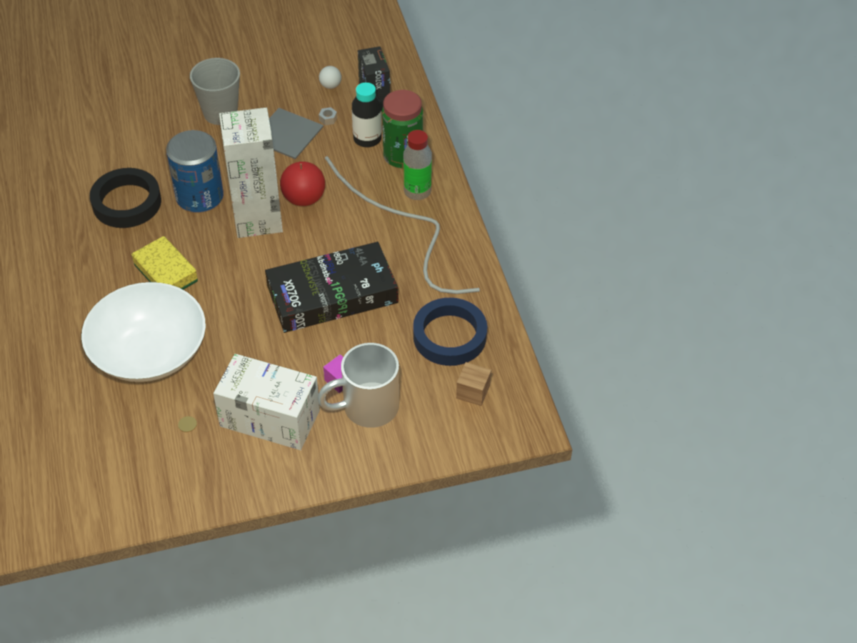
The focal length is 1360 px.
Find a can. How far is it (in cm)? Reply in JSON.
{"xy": [195, 171], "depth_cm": 201.4}
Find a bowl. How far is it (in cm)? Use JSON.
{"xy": [143, 331], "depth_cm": 193.7}
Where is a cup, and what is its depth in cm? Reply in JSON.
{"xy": [216, 87], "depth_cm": 222.1}
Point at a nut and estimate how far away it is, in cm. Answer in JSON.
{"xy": [326, 118], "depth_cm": 220.1}
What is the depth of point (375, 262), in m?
1.978
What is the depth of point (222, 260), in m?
2.028
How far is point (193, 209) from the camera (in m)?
2.078
